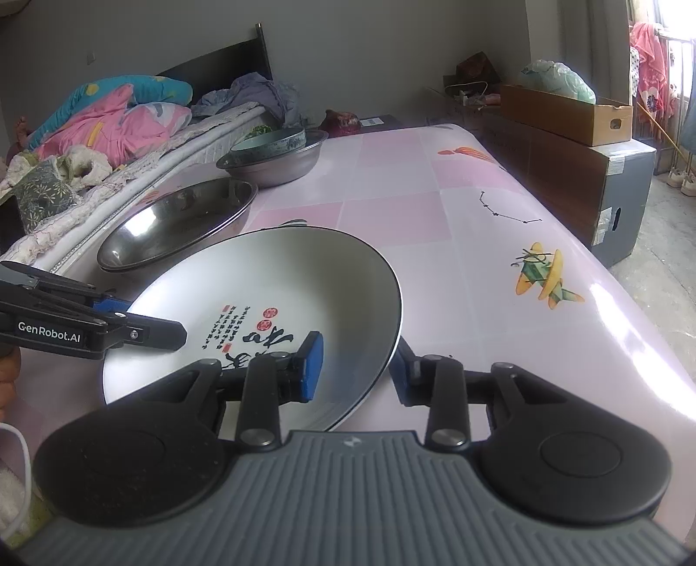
### At what distance from the camera does the stacked basins seen at (174, 227) appear? I need it in centimeters. Use a full sentence.
The estimated depth of the stacked basins seen at (174, 227) from the camera is 37.1 centimeters.

### Is the spot at (338, 286) in front of the bed seen at (109, 144), as seen from the camera?
Yes

### What's the length of the vector from the counter seen at (479, 218) to the stacked basins seen at (174, 227)? I need it in centimeters. Use a full sentence.
The real-world distance between the counter seen at (479, 218) and the stacked basins seen at (174, 227) is approximately 35.3 centimeters.

### Is the basin seen at (279, 168) nearer than 70 centimeters to the camera or not?
Yes

